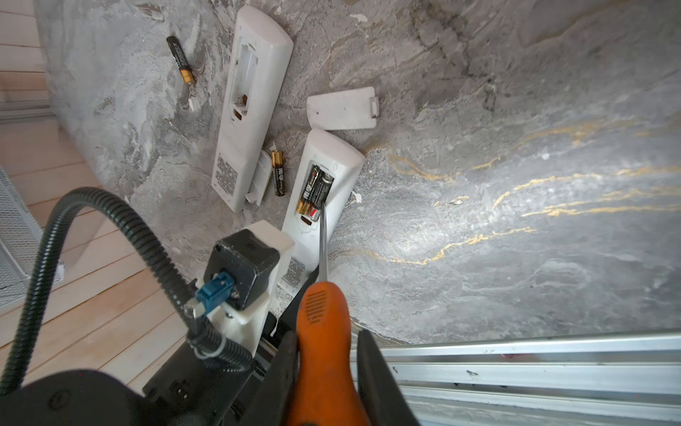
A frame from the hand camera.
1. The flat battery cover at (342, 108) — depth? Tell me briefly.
Somewhere near 6.7 inches.
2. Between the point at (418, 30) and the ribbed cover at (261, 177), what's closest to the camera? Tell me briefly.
The point at (418, 30), by the look of it.
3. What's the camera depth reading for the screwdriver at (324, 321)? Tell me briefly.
3.3 inches or so.
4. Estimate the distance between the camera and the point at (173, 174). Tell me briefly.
Around 14.3 inches.
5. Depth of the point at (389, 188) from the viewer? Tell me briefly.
Depth: 7.3 inches.
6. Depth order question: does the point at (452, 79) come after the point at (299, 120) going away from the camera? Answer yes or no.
no
